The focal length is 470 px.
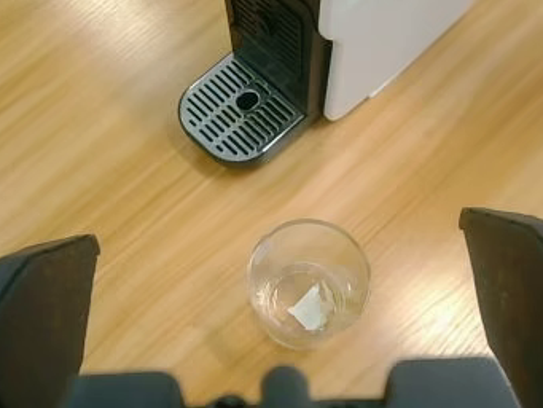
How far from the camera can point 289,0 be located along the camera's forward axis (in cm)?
30.0

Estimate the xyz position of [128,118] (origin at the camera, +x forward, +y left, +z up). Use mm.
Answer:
(411, 120, 70)

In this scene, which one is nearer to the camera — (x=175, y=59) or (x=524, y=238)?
(x=524, y=238)

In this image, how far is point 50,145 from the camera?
0.401 m

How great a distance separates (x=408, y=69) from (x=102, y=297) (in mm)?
315

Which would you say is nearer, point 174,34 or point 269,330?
point 269,330

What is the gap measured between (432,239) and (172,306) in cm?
20.4

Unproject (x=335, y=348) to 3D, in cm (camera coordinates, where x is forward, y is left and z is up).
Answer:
(33.0, -4.6, -10.4)

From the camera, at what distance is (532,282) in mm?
90

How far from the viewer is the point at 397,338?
0.331m

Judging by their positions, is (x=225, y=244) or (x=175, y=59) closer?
(x=225, y=244)

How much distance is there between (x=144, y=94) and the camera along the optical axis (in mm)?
419

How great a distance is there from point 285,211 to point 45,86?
0.771 ft

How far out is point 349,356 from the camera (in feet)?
1.073

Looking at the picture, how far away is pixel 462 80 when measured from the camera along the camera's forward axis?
420 millimetres

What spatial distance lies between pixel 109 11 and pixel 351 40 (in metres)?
0.247

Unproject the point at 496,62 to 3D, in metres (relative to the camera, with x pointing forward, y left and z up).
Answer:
(0.426, -0.194, 0.120)

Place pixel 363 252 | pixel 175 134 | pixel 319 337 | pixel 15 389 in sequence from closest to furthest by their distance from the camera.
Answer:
pixel 15 389
pixel 319 337
pixel 363 252
pixel 175 134

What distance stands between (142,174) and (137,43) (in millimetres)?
127

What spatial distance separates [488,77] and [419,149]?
94mm

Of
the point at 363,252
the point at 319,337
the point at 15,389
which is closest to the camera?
the point at 15,389

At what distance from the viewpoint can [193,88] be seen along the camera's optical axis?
38.9 cm

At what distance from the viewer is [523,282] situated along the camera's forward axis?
0.305ft
